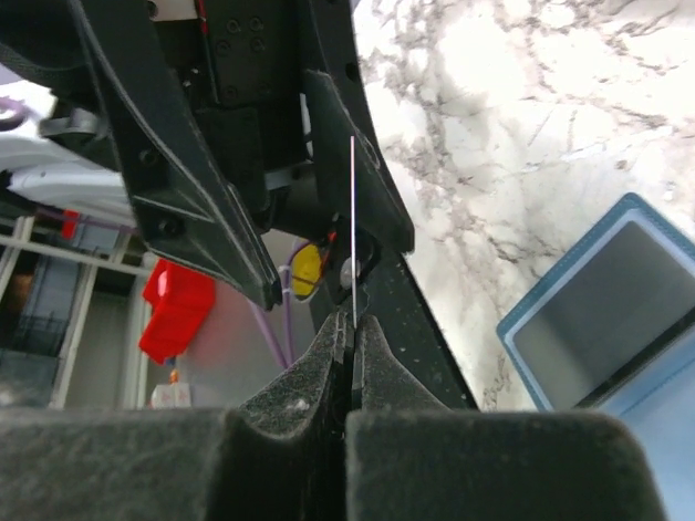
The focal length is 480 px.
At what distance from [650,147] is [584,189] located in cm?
3.6

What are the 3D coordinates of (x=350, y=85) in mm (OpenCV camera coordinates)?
(1, -73, 202)

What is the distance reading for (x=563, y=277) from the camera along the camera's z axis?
235mm

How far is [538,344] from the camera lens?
238 millimetres

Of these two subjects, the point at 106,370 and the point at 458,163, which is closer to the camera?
the point at 458,163

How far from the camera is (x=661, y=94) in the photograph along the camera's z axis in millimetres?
223

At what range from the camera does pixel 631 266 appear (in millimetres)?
206

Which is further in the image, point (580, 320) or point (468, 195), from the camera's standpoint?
point (468, 195)

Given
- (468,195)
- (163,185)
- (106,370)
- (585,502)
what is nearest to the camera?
(585,502)

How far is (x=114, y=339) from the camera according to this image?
237.9cm

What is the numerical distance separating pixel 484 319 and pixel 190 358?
658mm

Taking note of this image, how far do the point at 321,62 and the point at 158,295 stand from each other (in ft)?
2.271

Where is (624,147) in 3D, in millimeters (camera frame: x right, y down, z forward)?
(140, -57, 233)

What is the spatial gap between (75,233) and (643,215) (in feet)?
8.533

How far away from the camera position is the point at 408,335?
34.6 cm

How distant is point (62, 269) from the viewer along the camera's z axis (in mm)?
2404

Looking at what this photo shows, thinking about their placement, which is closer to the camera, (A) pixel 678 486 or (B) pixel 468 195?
(A) pixel 678 486

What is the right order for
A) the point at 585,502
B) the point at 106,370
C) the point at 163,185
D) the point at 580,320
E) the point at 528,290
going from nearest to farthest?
the point at 585,502
the point at 163,185
the point at 580,320
the point at 528,290
the point at 106,370

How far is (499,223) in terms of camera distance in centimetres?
29.4

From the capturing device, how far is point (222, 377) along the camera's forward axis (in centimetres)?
66.4

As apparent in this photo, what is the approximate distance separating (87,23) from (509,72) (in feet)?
0.849

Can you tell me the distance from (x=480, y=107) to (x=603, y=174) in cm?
12.2

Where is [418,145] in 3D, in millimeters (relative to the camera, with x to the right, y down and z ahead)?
(59, -95, 394)
